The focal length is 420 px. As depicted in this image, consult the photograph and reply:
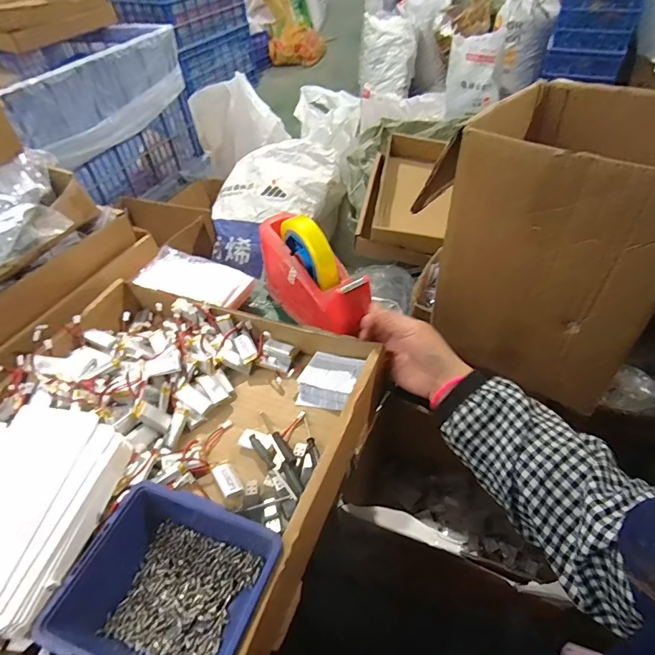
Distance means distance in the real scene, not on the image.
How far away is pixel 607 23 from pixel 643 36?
0.337 metres

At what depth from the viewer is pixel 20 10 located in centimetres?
138.5

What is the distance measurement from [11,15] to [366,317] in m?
1.580

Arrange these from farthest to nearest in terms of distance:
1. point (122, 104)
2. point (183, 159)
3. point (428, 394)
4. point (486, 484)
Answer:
point (183, 159) > point (122, 104) > point (428, 394) > point (486, 484)

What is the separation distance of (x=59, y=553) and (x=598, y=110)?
2.952 ft

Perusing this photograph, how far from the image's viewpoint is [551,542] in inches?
12.69

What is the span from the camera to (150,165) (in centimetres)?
155.2

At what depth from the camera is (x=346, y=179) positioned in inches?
57.01

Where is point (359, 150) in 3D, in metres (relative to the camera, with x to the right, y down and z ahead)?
(0.104, -0.542, 1.325)

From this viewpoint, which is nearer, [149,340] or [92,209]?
[149,340]

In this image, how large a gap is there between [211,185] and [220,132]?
25.3 cm

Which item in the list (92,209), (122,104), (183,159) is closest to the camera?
(92,209)

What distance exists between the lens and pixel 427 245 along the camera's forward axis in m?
0.986

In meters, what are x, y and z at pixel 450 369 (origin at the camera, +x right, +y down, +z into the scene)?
(0.129, 0.045, 0.425)

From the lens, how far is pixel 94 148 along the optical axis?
52.50 inches

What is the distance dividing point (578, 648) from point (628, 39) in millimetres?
2462

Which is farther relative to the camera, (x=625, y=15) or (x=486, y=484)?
(x=625, y=15)

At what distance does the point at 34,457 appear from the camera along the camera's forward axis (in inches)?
14.50

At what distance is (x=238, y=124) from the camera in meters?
1.674

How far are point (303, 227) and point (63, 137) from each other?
1089 mm

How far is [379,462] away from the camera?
1.166 m

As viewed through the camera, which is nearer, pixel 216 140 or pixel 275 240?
pixel 275 240

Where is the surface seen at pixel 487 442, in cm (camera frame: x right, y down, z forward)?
(15.2, 10.9, 38.0)
